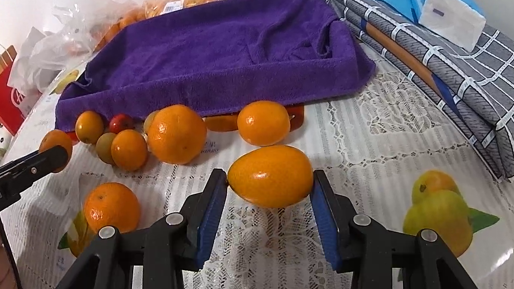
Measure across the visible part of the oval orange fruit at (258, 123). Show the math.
Physical size ≈ 3.5 cm
Edge pixels: (238, 127), (290, 119)
Apparent size = √((290 − 238)² + (127 − 119)²) = 53 px
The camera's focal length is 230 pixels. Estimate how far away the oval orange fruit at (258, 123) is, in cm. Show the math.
Distance = focal length × physical size / apparent size = 230 × 3.5 / 53 = 15.2 cm
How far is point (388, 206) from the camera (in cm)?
11.9
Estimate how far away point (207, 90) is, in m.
0.179
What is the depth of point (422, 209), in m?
0.111
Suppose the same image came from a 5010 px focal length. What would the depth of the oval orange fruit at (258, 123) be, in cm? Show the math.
Distance = focal length × physical size / apparent size = 5010 × 3.5 / 53 = 330.8 cm
